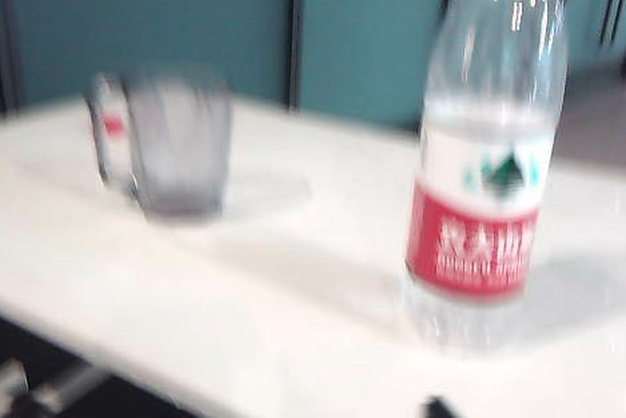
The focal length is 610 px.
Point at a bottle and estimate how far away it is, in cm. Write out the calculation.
Pixel: (495, 83)
Endpoints: (424, 112), (554, 130)
Apparent span = √((554 - 424)² + (130 - 112)²) = 131 px
True span ≈ 6.0 cm
Depth = focal length × true span / apparent span = 610 × 6.0 / 131 = 27.9 cm
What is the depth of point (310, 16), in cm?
208.9
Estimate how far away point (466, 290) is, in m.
0.31
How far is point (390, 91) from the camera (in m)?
2.55
